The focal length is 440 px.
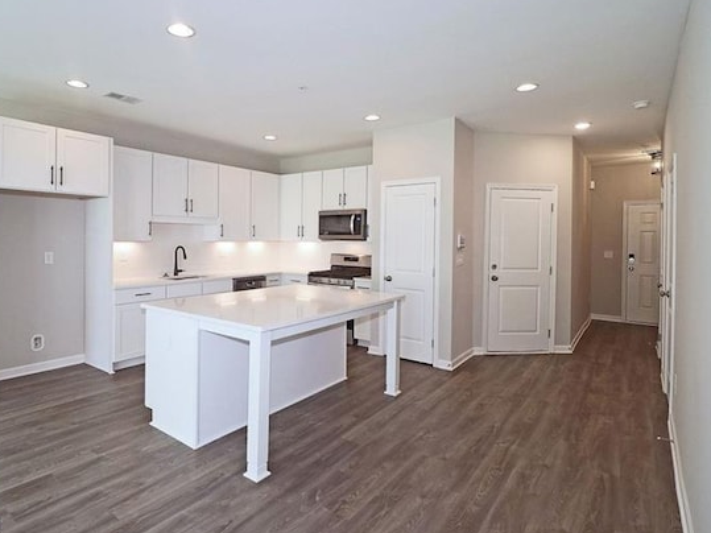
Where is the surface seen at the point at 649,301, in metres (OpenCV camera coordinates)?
(4.63, 0.55, 7.13)

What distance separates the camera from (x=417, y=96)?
381cm

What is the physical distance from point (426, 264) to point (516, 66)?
83.7 inches

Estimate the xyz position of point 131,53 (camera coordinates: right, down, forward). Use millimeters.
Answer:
(-1506, -1429, 2896)

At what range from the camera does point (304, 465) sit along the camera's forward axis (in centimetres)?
262

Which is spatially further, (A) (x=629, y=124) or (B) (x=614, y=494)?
(A) (x=629, y=124)

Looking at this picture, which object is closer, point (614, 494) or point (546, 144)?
point (614, 494)

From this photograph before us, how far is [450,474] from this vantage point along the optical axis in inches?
101

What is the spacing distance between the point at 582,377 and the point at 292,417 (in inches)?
115

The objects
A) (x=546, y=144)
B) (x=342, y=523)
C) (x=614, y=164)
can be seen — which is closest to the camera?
(x=342, y=523)

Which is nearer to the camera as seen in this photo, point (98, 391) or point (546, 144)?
point (98, 391)

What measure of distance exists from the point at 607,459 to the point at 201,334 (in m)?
2.62

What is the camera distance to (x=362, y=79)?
3.41m

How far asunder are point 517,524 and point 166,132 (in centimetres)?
503

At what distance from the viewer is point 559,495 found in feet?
7.83

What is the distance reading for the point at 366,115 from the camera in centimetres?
437

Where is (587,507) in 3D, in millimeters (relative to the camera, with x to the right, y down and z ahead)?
(1173, 1219, 2289)

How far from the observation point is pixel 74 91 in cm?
363

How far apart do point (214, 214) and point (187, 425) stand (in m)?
3.12

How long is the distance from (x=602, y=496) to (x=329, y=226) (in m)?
4.08

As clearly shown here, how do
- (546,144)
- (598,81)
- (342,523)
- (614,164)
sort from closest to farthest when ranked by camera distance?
(342,523), (598,81), (546,144), (614,164)

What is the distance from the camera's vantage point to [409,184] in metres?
4.76

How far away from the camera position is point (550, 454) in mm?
2836
